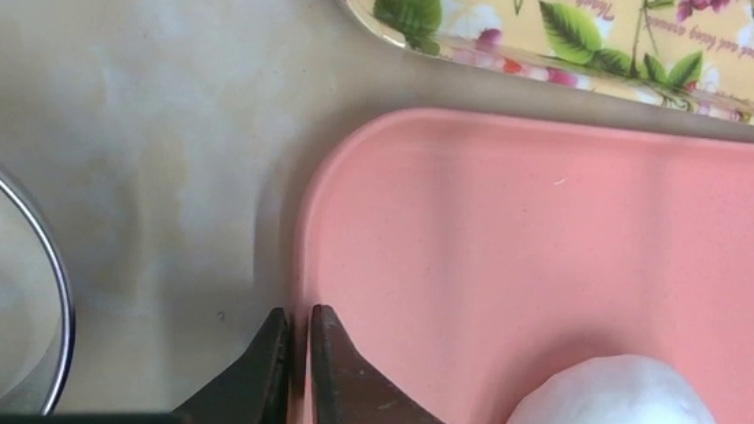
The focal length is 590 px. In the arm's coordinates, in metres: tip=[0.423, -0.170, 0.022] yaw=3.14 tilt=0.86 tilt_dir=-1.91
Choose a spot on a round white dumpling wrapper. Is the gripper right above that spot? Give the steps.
Round white dumpling wrapper: at (616, 394)
Where the gripper would land: (295, 316)
Offset right in the picture: about 0.091 m
Offset up in the picture: about -0.026 m
Picture right, in the arm's axes = (cos(yaw), sin(yaw)) = (cos(3.14), sin(3.14)) = (-1.000, 0.002)
Picture up, in the arm's axes = (-sin(yaw), cos(yaw)) = (-0.002, -1.000)
Move = offset right * picture right + offset up * picture up = 0.091 * (-1.000, 0.002) + (-0.026) * (-0.002, -1.000) = (-0.091, 0.026) m
Target = tip + move = (0.423, -0.170) + (-0.091, 0.026) = (0.332, -0.144) m
Length of the move = sqrt((-0.091)^2 + 0.026^2) = 0.095 m
Lined up (within 0.02 m)? 0.095 >= 0.02, so no
